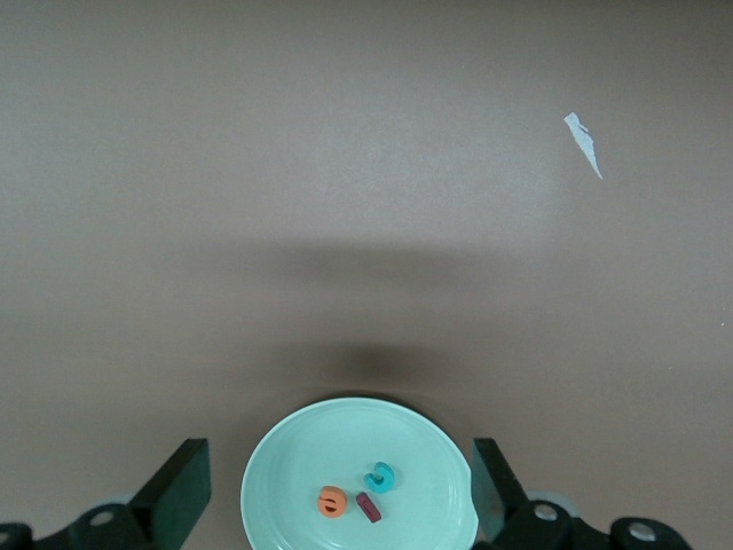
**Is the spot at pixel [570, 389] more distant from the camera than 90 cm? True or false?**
False.

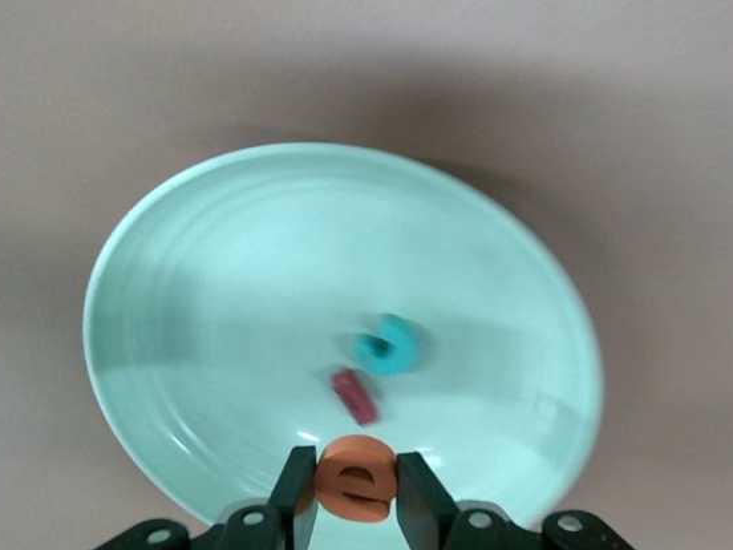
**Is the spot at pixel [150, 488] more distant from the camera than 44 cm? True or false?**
False.

